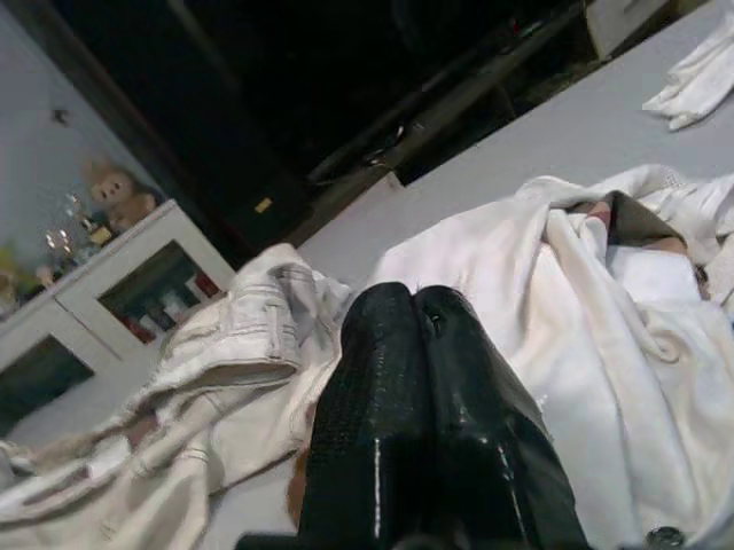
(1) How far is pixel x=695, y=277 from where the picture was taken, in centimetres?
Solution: approximately 23 centimeters
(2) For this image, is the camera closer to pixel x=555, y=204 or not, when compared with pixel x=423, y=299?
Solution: no
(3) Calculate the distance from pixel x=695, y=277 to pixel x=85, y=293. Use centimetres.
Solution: approximately 136 centimeters
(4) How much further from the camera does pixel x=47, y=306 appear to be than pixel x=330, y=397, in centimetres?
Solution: approximately 112 centimeters
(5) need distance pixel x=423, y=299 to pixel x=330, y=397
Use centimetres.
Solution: approximately 3 centimeters
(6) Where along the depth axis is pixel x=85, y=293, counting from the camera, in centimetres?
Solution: approximately 123 centimeters
